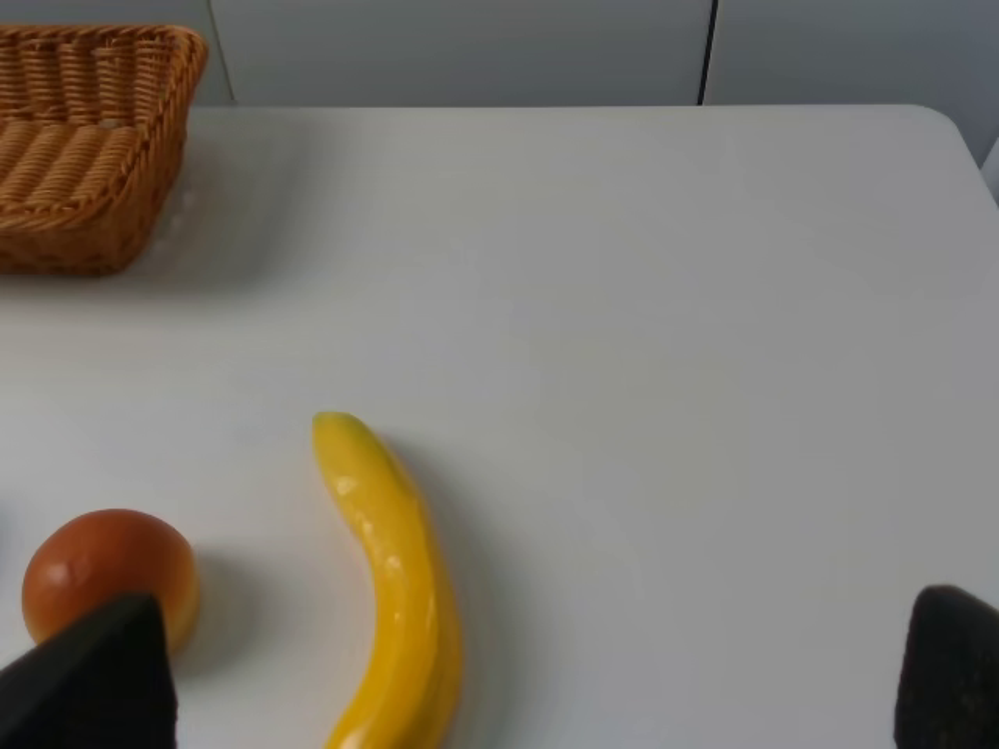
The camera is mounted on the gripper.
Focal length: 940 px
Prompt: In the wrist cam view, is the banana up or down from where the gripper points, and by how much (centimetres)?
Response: down 16.0

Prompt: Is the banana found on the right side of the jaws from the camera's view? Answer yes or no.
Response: no

